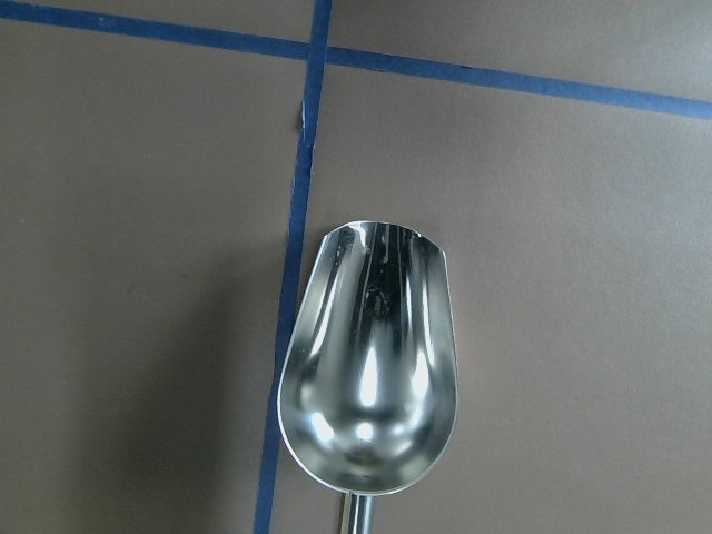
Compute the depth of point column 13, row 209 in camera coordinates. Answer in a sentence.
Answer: The depth of point column 13, row 209 is 29.8 cm.
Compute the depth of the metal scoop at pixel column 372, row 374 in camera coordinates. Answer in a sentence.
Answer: The depth of the metal scoop at pixel column 372, row 374 is 29.3 cm.
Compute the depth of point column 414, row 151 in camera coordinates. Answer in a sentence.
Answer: The depth of point column 414, row 151 is 31.0 cm.
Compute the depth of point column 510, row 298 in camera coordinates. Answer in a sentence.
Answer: The depth of point column 510, row 298 is 32.2 cm.
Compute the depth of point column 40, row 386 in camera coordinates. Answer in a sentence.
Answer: The depth of point column 40, row 386 is 30.7 cm.
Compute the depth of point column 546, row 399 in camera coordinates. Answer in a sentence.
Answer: The depth of point column 546, row 399 is 32.8 cm.
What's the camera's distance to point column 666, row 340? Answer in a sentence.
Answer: From the viewpoint of this photo, point column 666, row 340 is 33.0 cm away.
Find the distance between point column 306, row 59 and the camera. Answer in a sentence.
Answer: From where the picture was taken, point column 306, row 59 is about 30.2 cm away.
